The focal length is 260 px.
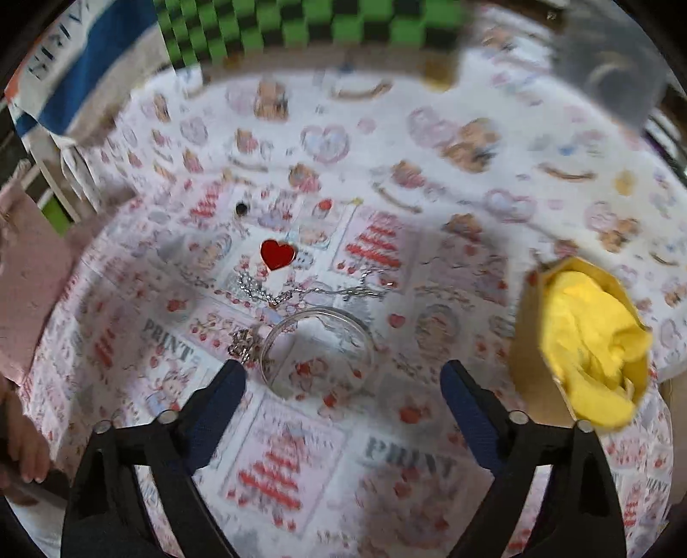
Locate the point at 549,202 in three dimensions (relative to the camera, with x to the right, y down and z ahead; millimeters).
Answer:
(135, -57, 126)

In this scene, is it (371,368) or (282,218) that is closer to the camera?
(371,368)

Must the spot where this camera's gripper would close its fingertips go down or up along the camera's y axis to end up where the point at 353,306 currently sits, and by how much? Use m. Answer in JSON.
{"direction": "up", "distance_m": 0.025}

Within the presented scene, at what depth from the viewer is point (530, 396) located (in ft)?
0.40

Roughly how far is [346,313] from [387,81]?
0.14 meters

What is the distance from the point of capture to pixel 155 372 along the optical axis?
142mm

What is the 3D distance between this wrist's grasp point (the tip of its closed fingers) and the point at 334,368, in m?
0.02

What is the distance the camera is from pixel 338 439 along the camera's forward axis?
129 mm

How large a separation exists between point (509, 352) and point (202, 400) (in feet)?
0.58

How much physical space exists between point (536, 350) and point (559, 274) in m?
0.06

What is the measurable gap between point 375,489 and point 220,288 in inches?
6.57

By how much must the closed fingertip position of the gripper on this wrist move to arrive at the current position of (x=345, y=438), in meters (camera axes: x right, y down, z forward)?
(0.000, 0.046, 0.000)

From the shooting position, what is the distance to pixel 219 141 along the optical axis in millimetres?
187

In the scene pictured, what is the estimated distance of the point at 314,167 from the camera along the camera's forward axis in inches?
7.39

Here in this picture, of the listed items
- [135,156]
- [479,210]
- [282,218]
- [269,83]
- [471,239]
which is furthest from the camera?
[135,156]

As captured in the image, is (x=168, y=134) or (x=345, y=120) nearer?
(x=345, y=120)

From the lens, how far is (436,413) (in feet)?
0.43

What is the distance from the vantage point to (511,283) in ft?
0.56

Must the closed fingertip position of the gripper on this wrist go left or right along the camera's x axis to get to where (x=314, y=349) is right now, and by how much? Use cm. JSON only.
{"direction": "left", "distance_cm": 1.9}

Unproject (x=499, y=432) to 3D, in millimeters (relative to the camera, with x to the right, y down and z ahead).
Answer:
(47, 43, 60)

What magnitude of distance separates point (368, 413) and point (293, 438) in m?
0.04

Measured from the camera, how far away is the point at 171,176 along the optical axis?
255 mm

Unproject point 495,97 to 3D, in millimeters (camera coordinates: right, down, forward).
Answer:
(79, -99, 92)

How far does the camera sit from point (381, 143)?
0.491 ft

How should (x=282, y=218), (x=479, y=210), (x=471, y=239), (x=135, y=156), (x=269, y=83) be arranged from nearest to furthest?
(x=269, y=83)
(x=479, y=210)
(x=471, y=239)
(x=282, y=218)
(x=135, y=156)

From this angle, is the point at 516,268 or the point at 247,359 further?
the point at 516,268

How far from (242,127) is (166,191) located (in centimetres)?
16.6
